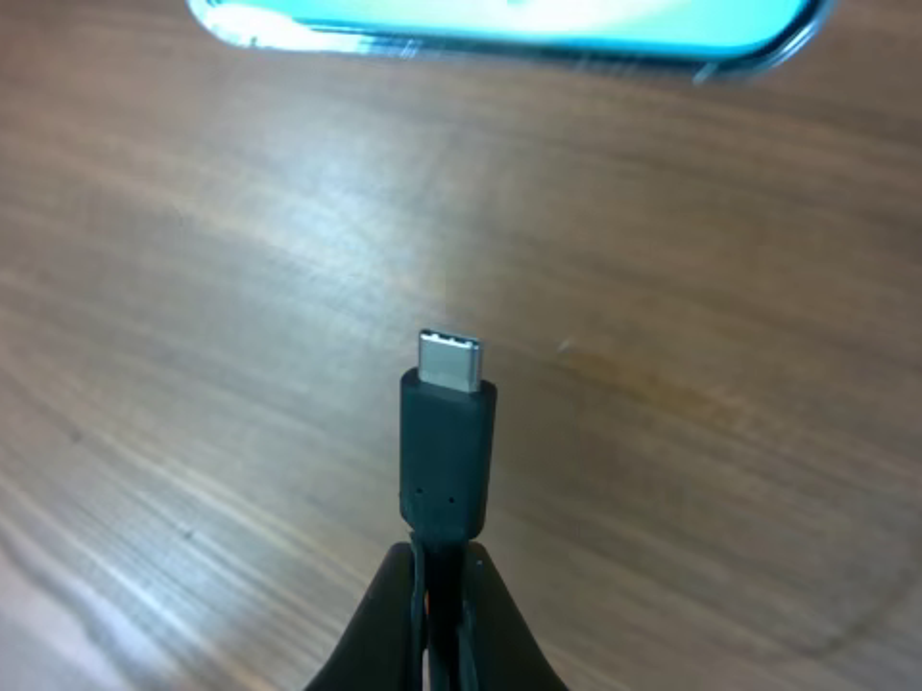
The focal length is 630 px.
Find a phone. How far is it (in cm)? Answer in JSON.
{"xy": [707, 37], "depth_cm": 32.3}
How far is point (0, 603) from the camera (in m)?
0.381
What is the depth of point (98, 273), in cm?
40.4
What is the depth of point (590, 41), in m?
0.340
